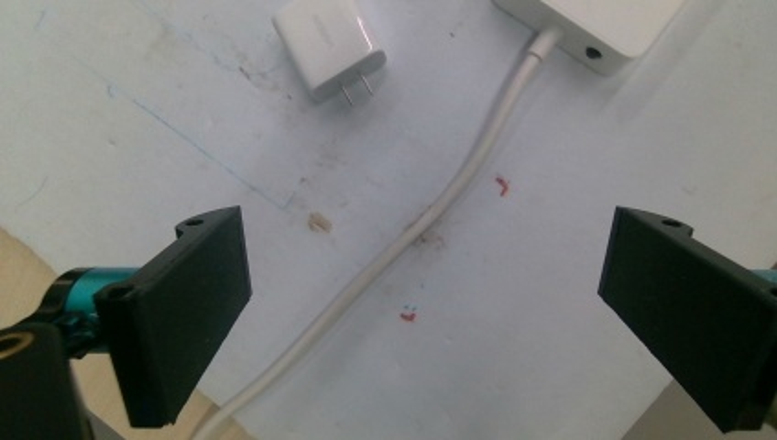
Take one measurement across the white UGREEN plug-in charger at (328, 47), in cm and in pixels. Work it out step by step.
True size ~ 4.3 cm
Edges: (295, 65), (366, 28)
Size in the image = sqrt((366 - 295)**2 + (65 - 28)**2) = 80 px
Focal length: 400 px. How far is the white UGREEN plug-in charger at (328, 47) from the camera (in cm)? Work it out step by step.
Depth = focal length * true size / size in the image = 400 * 4.3 / 80 = 21.5 cm
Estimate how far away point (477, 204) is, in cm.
23.3
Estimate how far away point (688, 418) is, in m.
0.22
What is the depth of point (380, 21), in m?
0.24
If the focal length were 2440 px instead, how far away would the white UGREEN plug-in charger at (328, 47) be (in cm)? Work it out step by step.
Depth = focal length * true size / size in the image = 2440 * 4.3 / 80 = 131.2 cm
